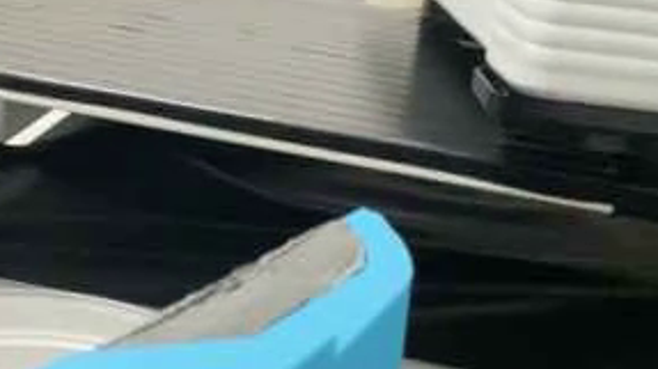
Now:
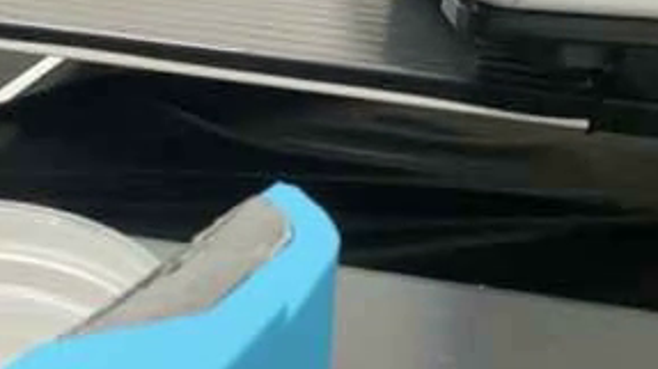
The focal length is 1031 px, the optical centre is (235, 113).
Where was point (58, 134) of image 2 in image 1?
[79, 179]
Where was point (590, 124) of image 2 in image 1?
[613, 209]
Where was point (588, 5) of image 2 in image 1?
[616, 99]
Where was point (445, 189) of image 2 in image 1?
[460, 252]
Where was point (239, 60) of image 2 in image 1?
[271, 129]
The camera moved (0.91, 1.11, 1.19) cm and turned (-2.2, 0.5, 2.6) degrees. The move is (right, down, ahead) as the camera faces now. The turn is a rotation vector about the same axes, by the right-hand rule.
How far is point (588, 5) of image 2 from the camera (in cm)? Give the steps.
Match in image 1: (616, 99)
Lens distortion: small
Corrected for the turn = (616, 99) rotated by (2.2, -0.5, -2.6) degrees = (604, 42)
Parallax in y = 42 - 5 = 37 px
Pixels from centre = 42 - 113 = -71 px
Depth = (focal length × move down - pixels from centre × move ahead) / parallax = (1031 × 1.11 - (-71) × 1.19) / 37 = (1144.41 - (-84.49)) / 37 = 1228.9 / 37 = 33.2 cm
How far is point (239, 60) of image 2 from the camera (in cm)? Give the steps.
Match in image 1: (271, 129)
Lens distortion: small
Corrected for the turn = (271, 129) rotated by (2.2, -0.5, -2.6) degrees = (262, 88)
Parallax in y = 88 - 60 = 28 px
Pixels from centre = 88 - 113 = -25 px
Depth = (focal length × move down - pixels from centre × move ahead) / parallax = (1031 × 1.11 - (-25) × 1.19) / 28 = (1144.41 - (-29.75)) / 28 = 1174.16 / 28 = 41.9 cm
